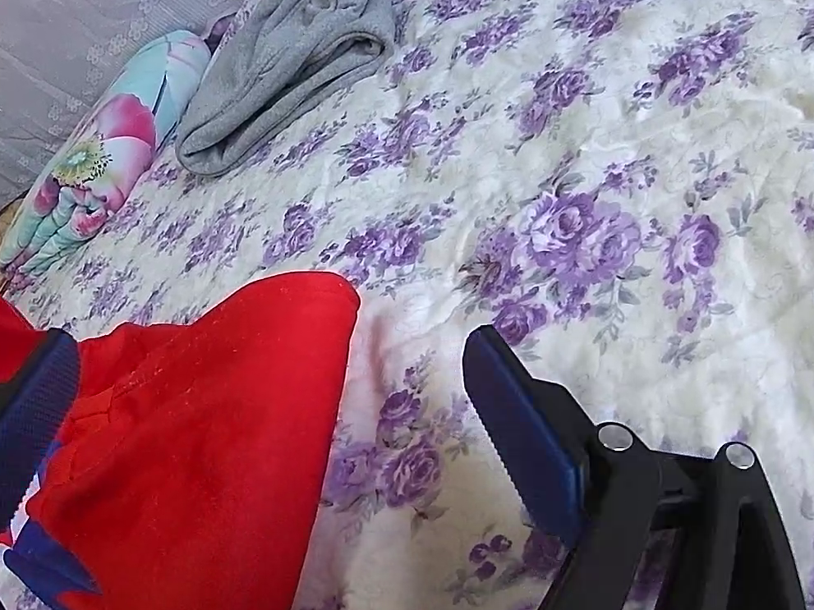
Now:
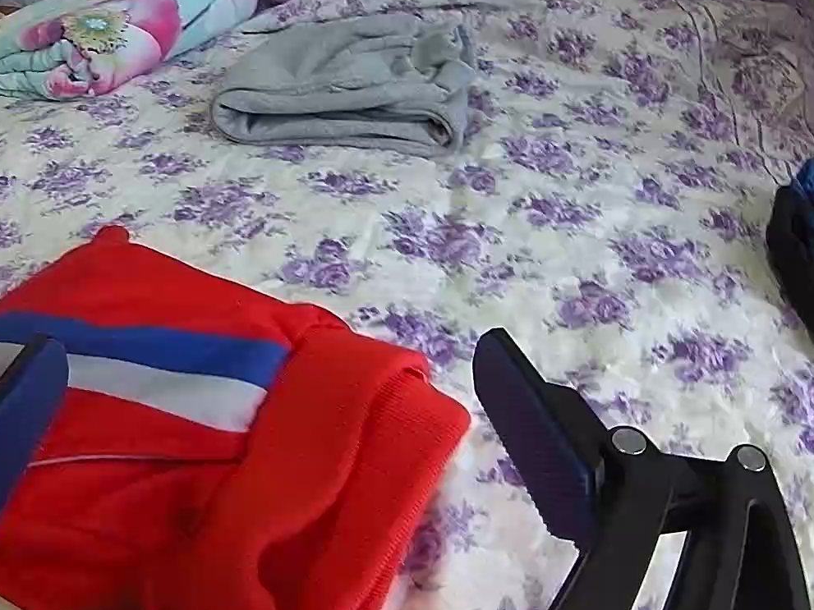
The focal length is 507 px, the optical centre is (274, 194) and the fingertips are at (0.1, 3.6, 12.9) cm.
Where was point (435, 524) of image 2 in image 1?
[429, 437]
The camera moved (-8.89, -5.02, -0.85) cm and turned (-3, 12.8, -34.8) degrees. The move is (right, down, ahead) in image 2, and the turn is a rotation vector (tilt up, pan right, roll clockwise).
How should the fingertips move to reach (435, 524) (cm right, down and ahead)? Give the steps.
In image 1: (429, 437)
Lens distortion: too large to triangulate
Depth: about 14.9 cm
Right of the camera: about 5.9 cm
Down from the camera: about 12.0 cm
Offset = (right, down, depth) - fingertips = (5.9, 12.0, 14.9) - (0.1, 3.6, 12.9) = (5.8, 8.4, 2.0) cm
Between the fingers? no
